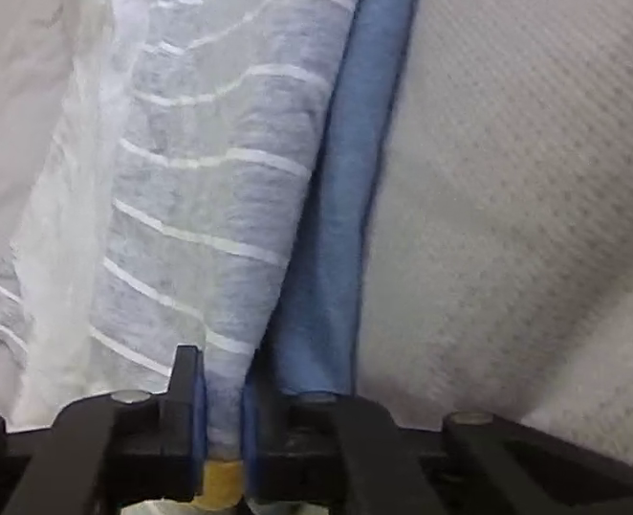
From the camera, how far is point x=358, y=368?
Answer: That's 0.133 metres.
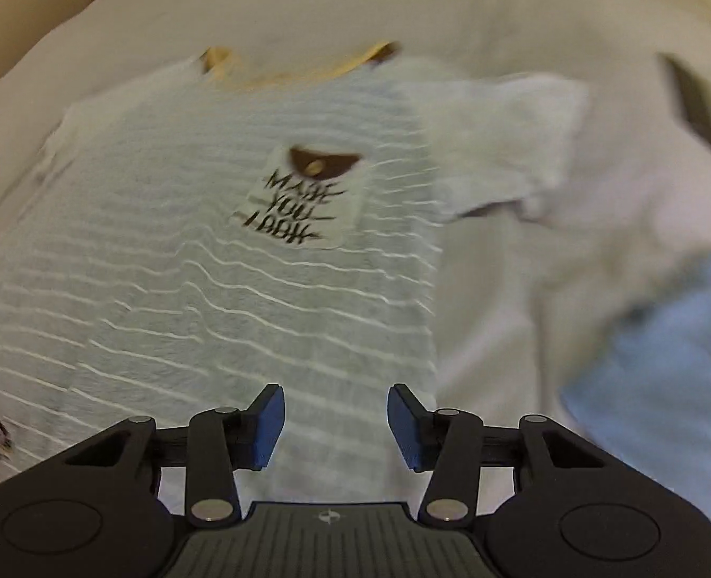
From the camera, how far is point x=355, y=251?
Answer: That's 0.263 metres.
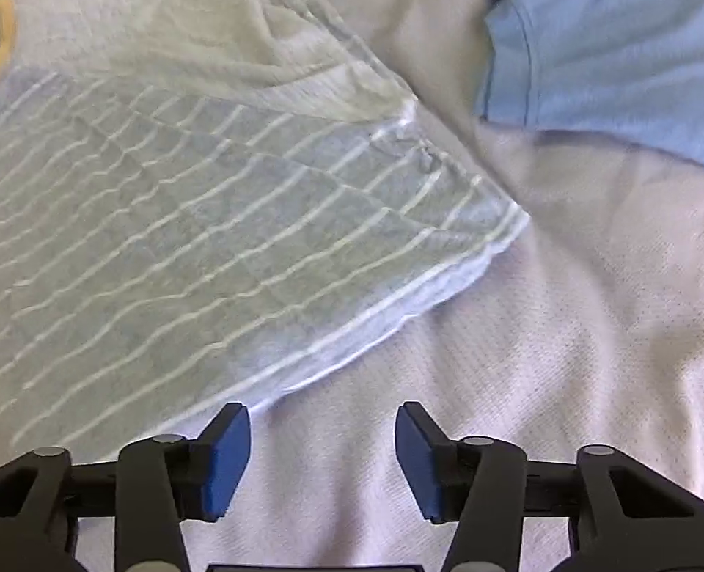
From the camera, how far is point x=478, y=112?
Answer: That's 0.225 metres.
